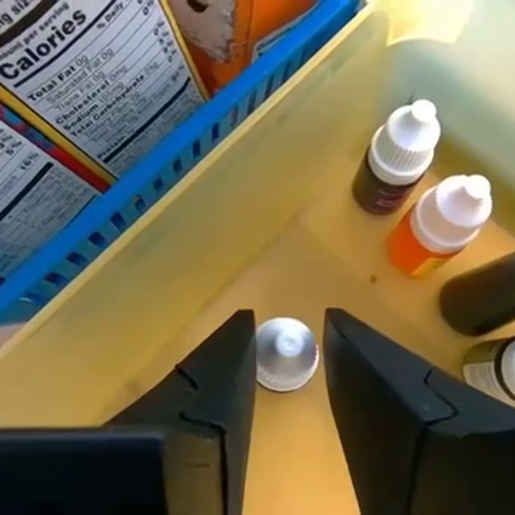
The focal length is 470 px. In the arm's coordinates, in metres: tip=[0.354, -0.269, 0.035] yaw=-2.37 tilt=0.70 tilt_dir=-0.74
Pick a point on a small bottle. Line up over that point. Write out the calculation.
Small bottle: at (285, 354)
Where the gripper would land: (298, 334)
Offset right in the picture ≈ -0.003 m
Offset up in the picture ≈ -0.004 m
Picture right, in the arm's axes = (cos(yaw), sin(yaw)) = (cos(-2.37), sin(-2.37)) = (-0.717, -0.697)
Picture up, in the arm's axes = (-sin(yaw), cos(yaw)) = (0.697, -0.717)
Move = offset right * picture right + offset up * picture up = -0.003 * (-0.717, -0.697) + (-0.004) * (0.697, -0.717) = (-0.001, 0.005) m
New position = tip + move = (0.354, -0.269) + (-0.001, 0.005) = (0.353, -0.264) m
Length of the move = sqrt((-0.001)^2 + 0.005^2) = 0.005 m
Lined up before moving (within 0.02 m)? 0.005 < 0.02, so yes
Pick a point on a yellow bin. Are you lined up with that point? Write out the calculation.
Yellow bin: at (229, 271)
Where the gripper would land: (298, 334)
Offset right in the picture ≈ -0.020 m
Offset up in the picture ≈ 0.025 m
Picture right, in the arm's axes = (cos(yaw), sin(yaw)) = (cos(-2.37), sin(-2.37)) = (-0.717, -0.697)
Picture up, in the arm's axes = (-sin(yaw), cos(yaw)) = (0.697, -0.717)
Move = offset right * picture right + offset up * picture up = -0.020 * (-0.717, -0.697) + 0.025 * (0.697, -0.717) = (0.032, -0.004) m
New position = tip + move = (0.354, -0.269) + (0.032, -0.004) = (0.386, -0.273) m
Length of the move = sqrt(0.032^2 + (-0.004)^2) = 0.032 m
Lined up (within 0.02 m)? 0.032 >= 0.02, so no
